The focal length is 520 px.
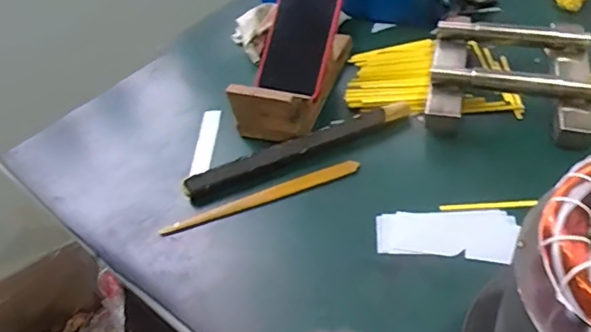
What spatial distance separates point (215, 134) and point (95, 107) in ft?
0.591

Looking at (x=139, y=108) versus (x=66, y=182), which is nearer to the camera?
(x=66, y=182)

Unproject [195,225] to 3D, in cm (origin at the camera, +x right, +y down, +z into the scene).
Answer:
(-10.0, 6.1, 53.8)

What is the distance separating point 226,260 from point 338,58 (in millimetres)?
315

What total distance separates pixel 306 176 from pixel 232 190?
0.264 ft

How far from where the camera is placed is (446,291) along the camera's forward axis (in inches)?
17.13

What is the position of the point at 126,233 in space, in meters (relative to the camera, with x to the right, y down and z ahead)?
(-0.171, 0.069, 0.548)

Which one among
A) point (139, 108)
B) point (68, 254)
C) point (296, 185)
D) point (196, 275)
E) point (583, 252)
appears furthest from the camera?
point (68, 254)

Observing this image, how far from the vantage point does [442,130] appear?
571 millimetres

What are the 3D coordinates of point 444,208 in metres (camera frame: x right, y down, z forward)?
(0.146, 0.042, 0.500)

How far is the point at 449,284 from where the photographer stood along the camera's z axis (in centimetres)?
44.0

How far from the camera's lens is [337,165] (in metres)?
0.556

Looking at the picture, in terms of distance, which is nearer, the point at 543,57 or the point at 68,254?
the point at 543,57

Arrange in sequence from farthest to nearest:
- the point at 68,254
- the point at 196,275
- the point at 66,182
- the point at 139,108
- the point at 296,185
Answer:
the point at 68,254 > the point at 139,108 > the point at 66,182 > the point at 296,185 > the point at 196,275

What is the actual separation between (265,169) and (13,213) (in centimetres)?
84.0

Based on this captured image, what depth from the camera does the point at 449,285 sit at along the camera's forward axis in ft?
1.443

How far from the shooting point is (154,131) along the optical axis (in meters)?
0.644

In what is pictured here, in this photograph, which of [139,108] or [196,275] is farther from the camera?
[139,108]

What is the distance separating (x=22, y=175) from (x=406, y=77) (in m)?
0.463

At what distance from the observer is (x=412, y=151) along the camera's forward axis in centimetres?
55.9

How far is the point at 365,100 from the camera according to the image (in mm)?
610

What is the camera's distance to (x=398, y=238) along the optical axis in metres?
0.487

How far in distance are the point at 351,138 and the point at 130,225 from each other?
25.0cm
